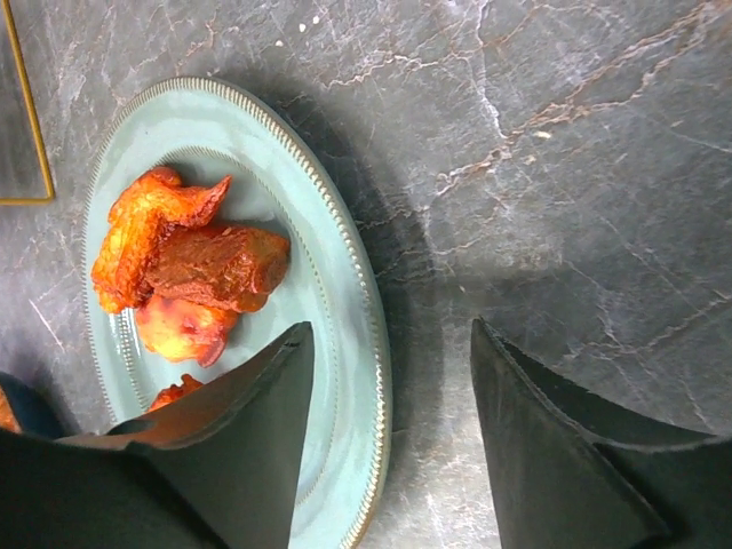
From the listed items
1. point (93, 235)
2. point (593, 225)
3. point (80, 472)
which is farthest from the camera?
point (93, 235)

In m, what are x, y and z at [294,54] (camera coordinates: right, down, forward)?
(-0.027, -0.083, 0.187)

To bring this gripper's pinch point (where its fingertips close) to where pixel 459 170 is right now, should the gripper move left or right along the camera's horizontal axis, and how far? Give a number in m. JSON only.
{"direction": "right", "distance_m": 0.020}

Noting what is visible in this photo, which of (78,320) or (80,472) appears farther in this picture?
(78,320)

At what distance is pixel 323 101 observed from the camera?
181 millimetres

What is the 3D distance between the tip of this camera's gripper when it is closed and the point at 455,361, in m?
0.026

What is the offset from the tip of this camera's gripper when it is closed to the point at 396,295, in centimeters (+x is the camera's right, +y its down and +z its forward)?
(0.3, -1.0, 2.2)

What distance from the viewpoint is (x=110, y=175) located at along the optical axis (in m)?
0.252

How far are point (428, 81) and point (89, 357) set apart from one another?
317 mm

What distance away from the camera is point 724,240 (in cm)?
10.7

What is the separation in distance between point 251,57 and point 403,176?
91 mm

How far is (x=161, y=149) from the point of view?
0.225 m

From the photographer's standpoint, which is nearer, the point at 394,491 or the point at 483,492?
the point at 483,492

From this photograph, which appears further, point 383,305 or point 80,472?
point 383,305

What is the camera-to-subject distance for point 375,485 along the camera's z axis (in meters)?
0.160

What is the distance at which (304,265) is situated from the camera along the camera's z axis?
184 millimetres

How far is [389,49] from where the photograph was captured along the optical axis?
15.9 centimetres

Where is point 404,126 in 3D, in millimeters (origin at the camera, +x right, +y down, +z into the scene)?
(13, -48, 159)

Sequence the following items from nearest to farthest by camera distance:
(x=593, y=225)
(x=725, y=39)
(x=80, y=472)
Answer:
1. (x=80, y=472)
2. (x=725, y=39)
3. (x=593, y=225)

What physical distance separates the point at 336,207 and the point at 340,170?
1.23 inches

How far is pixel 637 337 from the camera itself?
0.122 metres

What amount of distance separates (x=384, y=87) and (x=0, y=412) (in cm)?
42.0

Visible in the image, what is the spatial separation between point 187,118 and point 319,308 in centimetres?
9.7

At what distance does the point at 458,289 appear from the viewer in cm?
15.5

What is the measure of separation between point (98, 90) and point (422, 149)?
0.747 feet

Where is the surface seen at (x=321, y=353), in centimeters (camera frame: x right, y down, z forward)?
(-1.6, 3.0, 18.6)

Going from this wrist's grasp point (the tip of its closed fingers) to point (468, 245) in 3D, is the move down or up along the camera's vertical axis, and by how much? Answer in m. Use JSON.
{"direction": "up", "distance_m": 0.027}
